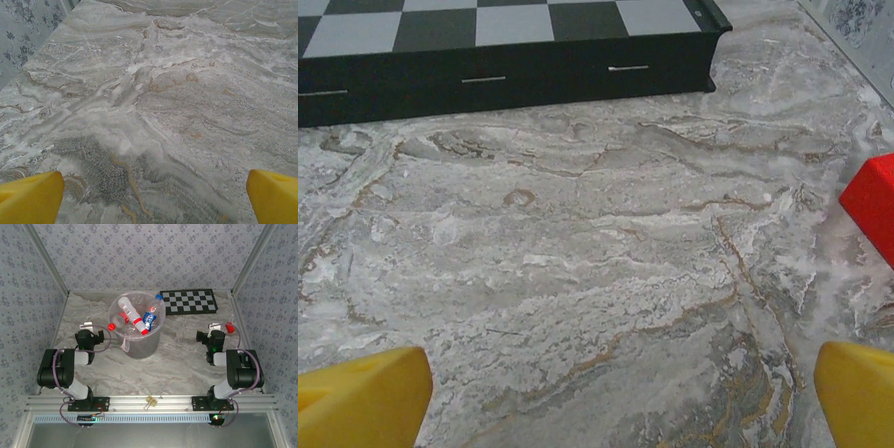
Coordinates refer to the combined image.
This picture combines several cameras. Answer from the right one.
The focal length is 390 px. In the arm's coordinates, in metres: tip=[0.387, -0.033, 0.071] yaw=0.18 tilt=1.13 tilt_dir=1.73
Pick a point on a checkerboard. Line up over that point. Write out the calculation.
Checkerboard: at (498, 35)
Going straight down, the gripper lands at: (618, 418)
Error right in the picture ≈ -0.062 m
Error up in the picture ≈ 0.170 m
Picture right, in the arm's axes = (cos(yaw), sin(yaw)) = (cos(0.18), sin(0.18)) = (0.984, 0.179)
Picture up, in the arm's axes = (-sin(yaw), cos(yaw)) = (-0.179, 0.984)
Move = error right * picture right + error up * picture up = -0.062 * (0.984, 0.179) + 0.170 * (-0.179, 0.984) = (-0.091, 0.156) m
New position = tip + move = (0.387, -0.033) + (-0.091, 0.156) = (0.296, 0.123) m
Length of the move = sqrt((-0.091)^2 + 0.156^2) = 0.181 m
Lined up before moving (within 0.02 m)? 0.181 >= 0.02, so no
